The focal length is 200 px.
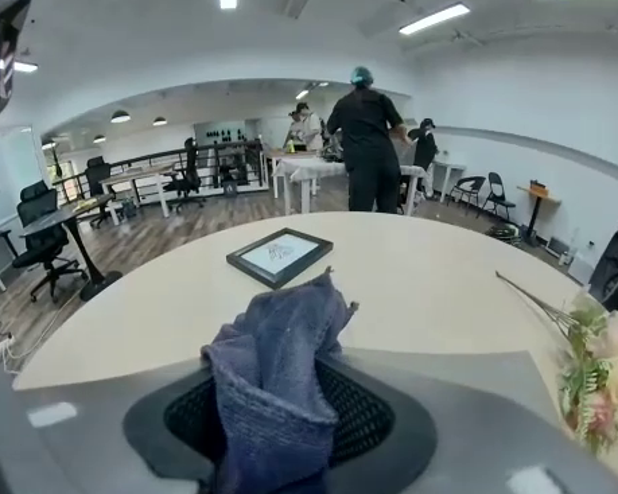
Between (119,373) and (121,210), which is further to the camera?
(121,210)

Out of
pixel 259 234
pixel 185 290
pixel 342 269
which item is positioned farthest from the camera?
pixel 259 234

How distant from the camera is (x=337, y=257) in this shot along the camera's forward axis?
1.193ft

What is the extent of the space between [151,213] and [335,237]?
140.93 inches

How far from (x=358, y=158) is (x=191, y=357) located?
1.515 metres

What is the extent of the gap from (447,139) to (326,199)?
3125 mm

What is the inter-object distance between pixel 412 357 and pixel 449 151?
513.0cm

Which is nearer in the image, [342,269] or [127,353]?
[127,353]

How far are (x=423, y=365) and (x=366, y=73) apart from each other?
1.785m

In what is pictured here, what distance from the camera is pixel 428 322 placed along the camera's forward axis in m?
0.233

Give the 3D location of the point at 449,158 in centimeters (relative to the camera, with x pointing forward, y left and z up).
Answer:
(383.8, -305.8, 188.9)

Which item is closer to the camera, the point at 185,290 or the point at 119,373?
the point at 119,373

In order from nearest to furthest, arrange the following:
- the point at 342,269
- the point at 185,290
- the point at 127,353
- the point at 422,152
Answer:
1. the point at 127,353
2. the point at 185,290
3. the point at 342,269
4. the point at 422,152

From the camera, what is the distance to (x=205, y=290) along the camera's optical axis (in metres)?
0.267

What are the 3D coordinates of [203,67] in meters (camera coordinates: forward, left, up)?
(2.429, 1.624, 3.021)

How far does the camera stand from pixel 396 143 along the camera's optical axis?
1.747 metres

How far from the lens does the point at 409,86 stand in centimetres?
377.1

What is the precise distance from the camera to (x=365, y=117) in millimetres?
1277

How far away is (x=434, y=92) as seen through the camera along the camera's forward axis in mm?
3495

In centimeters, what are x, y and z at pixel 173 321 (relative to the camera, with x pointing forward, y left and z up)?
(20.9, 16.7, -9.4)

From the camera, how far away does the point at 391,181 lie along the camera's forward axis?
144.2cm

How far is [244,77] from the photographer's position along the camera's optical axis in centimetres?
276.4

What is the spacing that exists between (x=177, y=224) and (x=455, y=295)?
2.908 metres
